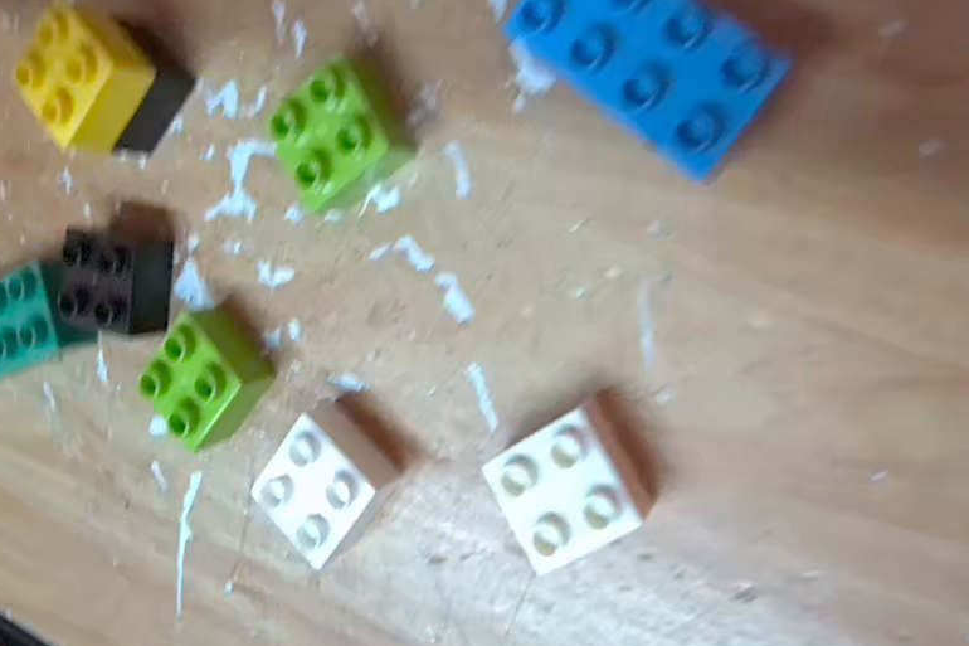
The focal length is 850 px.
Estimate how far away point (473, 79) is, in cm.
24.6
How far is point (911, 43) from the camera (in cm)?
19.7
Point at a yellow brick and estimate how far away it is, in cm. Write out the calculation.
Location: (87, 77)
Opposite edges: (49, 131), (114, 20)
Apparent size = sqrt((114 - 49)^2 + (131 - 20)^2) = 129 px
Actual size: about 3.9 cm
Distance from the camera = focal length * actual size / apparent size = 850 * 3.9 / 129 = 25.7 cm
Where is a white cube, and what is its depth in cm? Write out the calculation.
Location: (330, 471)
Opposite edges: (279, 528), (364, 434)
Apparent size = sqrt((364 - 279)^2 + (528 - 434)^2) = 127 px
Actual size: about 3.8 cm
Distance from the camera = focal length * actual size / apparent size = 850 * 3.8 / 127 = 25.4 cm
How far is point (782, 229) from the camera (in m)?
0.212
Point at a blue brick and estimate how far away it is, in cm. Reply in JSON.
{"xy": [666, 62], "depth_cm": 20.2}
